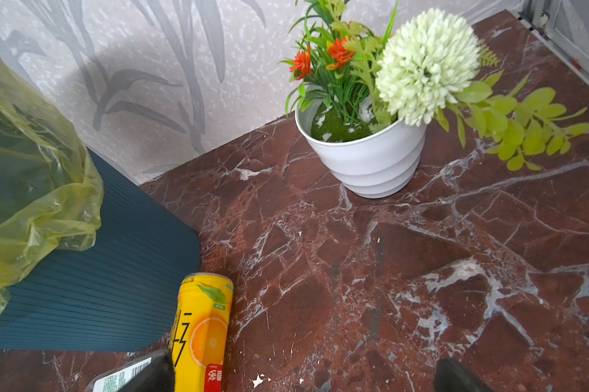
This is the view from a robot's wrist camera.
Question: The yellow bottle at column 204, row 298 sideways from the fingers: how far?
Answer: 106 mm left.

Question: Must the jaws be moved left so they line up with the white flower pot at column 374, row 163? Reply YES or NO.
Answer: NO.

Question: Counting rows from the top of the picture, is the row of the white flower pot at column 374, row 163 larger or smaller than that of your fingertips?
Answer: Smaller.

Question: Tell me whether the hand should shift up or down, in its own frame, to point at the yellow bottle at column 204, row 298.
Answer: Down.

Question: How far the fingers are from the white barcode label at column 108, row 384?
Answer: ~350 mm.

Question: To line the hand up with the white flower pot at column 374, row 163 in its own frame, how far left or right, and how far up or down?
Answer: 71 mm right, then 20 mm up.

